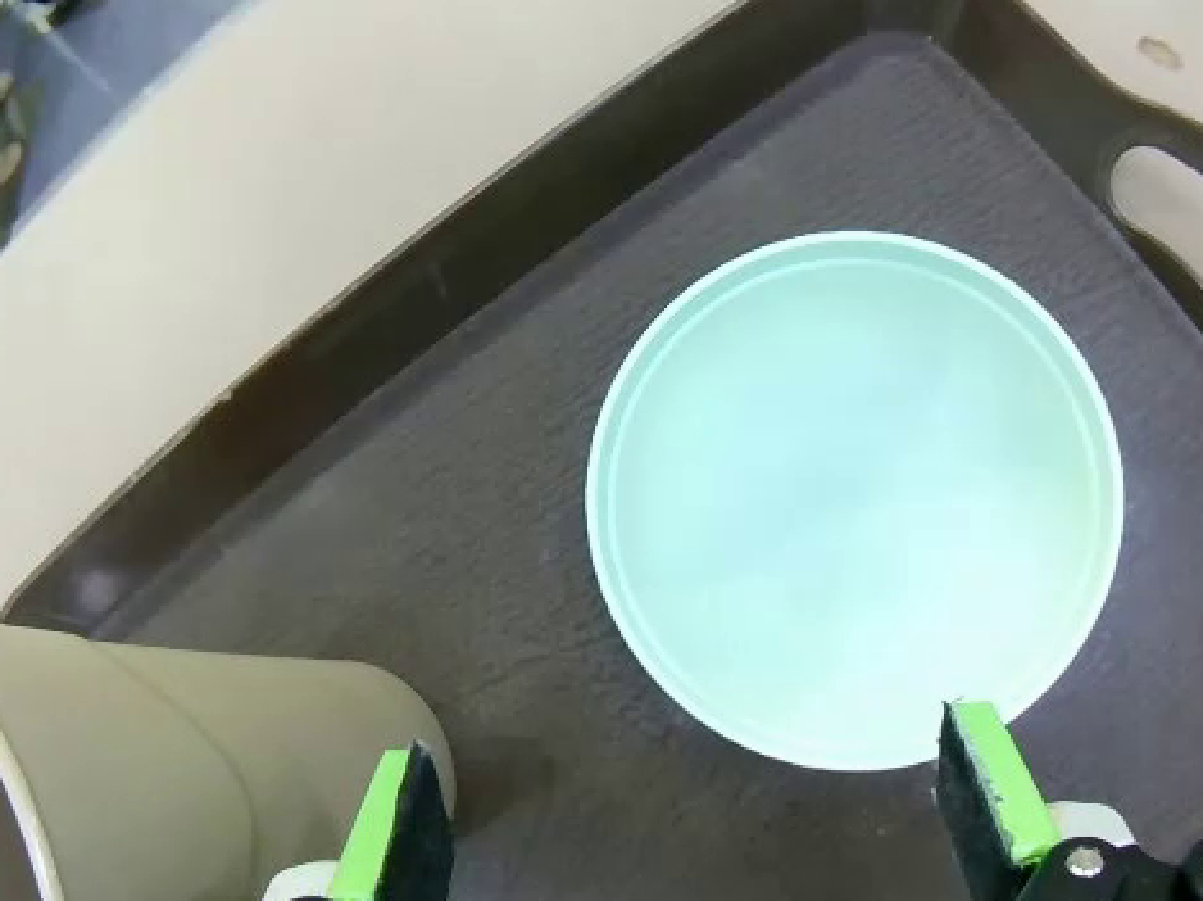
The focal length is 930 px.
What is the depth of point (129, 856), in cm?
10.3
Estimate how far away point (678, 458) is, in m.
0.21
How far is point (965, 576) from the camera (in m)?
0.20
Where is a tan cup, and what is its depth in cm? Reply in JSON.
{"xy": [75, 797], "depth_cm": 9.8}
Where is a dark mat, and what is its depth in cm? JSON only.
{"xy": [480, 514], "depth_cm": 25.8}
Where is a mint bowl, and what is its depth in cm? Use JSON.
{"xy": [858, 499], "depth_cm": 21.7}
